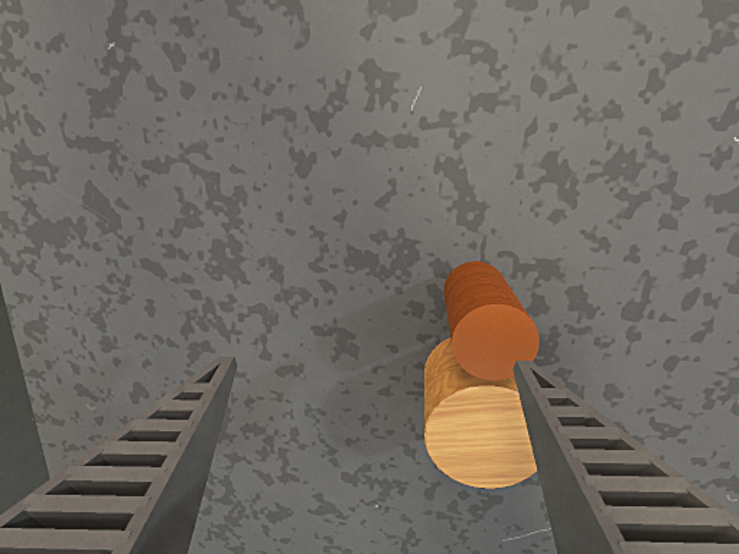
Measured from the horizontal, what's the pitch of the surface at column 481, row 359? approximately 0 degrees
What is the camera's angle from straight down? approximately 19 degrees
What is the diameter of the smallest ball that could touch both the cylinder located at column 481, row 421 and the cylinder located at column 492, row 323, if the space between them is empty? approximately 0.8cm
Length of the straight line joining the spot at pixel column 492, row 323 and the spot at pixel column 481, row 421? approximately 4.7cm
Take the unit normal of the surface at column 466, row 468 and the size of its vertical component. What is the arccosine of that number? approximately 0 degrees
